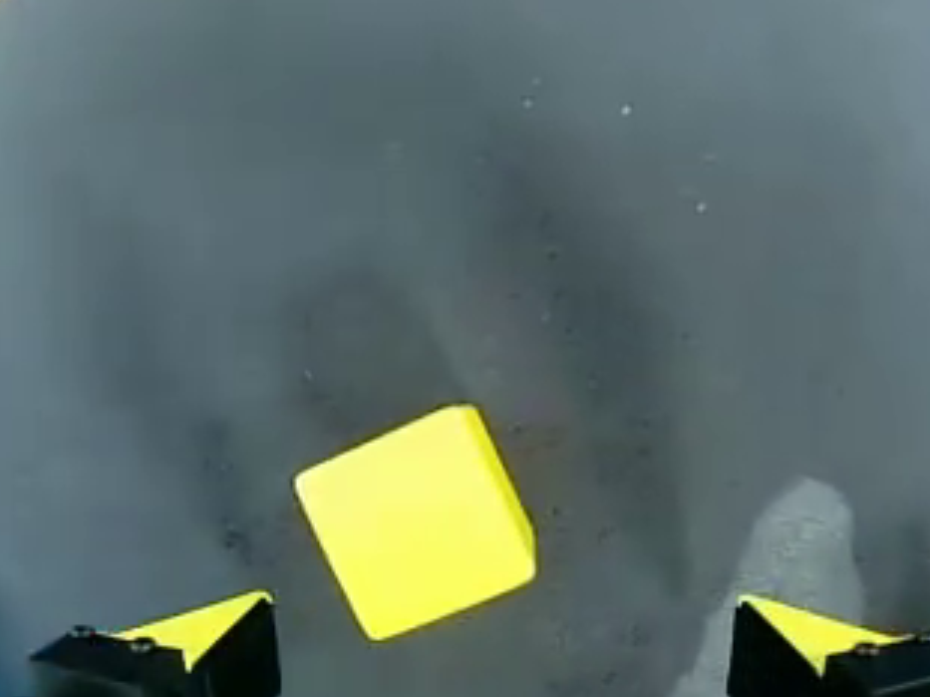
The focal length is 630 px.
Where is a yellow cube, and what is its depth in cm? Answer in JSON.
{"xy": [417, 513], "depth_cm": 9.7}
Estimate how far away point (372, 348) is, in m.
0.126
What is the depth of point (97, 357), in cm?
12.9
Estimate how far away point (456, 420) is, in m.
0.097
